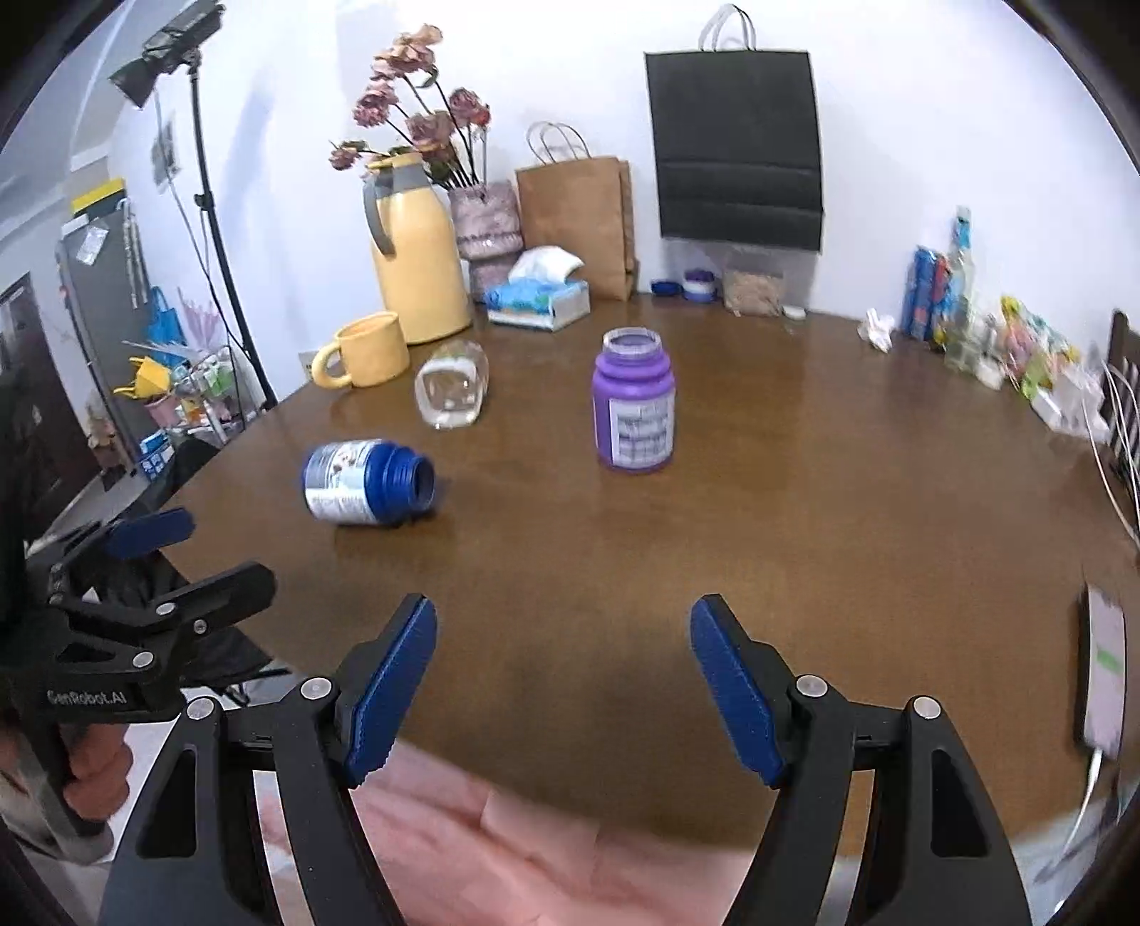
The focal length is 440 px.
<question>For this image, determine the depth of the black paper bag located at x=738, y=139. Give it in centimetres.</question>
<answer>43.2 cm</answer>
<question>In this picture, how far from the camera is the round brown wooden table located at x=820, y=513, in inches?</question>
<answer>11.1 in</answer>
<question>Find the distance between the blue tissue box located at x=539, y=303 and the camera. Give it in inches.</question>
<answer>23.2 in</answer>
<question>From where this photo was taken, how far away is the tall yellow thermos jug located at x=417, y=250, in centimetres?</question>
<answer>55.4 cm</answer>
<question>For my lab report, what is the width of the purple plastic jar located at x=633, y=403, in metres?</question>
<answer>0.060 m</answer>
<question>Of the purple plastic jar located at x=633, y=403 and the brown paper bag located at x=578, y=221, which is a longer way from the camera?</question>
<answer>the brown paper bag</answer>
